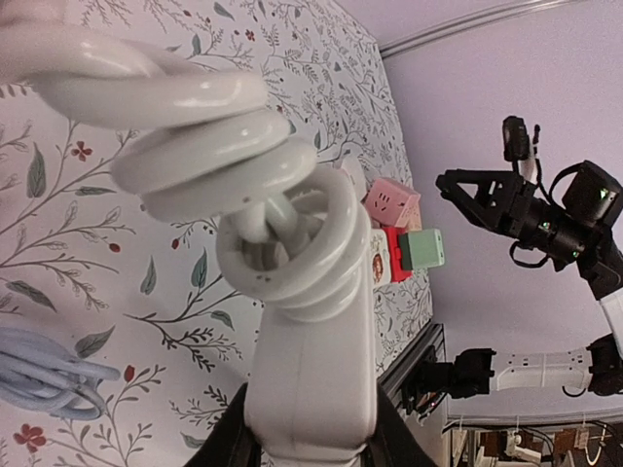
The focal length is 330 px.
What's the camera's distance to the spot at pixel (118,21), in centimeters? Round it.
21 centimeters.

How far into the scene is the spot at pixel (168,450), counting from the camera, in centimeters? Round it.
19 centimeters.

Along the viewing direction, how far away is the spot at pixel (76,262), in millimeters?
170 millimeters.

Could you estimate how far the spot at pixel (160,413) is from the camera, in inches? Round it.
8 inches.

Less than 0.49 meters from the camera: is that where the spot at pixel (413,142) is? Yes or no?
No.

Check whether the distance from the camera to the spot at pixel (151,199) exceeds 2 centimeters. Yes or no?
Yes.

